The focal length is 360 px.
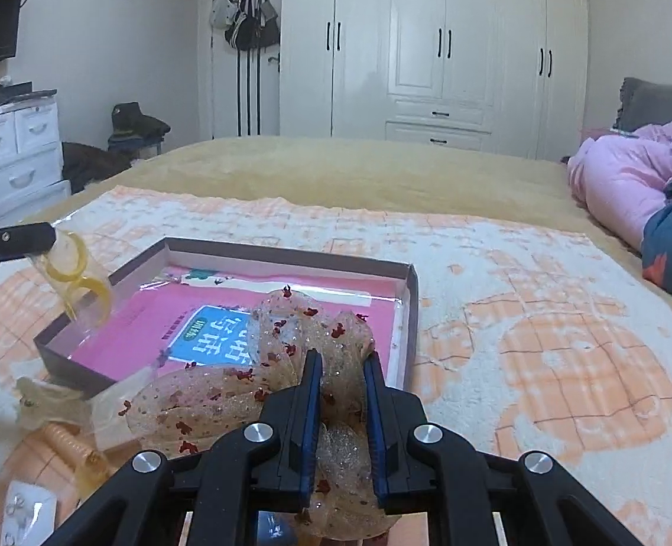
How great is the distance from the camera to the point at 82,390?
218 mm

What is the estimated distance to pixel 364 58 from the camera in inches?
89.25

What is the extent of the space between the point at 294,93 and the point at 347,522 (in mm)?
2762

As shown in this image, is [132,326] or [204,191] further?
[204,191]

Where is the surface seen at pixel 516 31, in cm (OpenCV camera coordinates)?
(130.5, -175.8, 196.4)

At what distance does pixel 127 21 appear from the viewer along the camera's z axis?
5.900ft

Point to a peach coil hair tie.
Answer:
(70, 449)

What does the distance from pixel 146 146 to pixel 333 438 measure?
97.10 inches

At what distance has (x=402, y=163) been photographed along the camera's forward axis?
3.600ft

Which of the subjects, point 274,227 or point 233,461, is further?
point 274,227

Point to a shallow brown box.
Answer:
[285, 247]

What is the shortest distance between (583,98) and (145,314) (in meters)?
3.049

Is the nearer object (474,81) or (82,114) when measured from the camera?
(82,114)

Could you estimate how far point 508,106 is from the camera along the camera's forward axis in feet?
7.362

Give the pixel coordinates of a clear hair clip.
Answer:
(43, 398)

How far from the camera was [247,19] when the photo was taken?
2571 mm

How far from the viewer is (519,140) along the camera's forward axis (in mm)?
2339

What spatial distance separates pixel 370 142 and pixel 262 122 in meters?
1.944

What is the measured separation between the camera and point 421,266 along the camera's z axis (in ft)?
1.421

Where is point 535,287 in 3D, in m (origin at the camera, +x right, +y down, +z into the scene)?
(0.242, 0.017, 0.393)
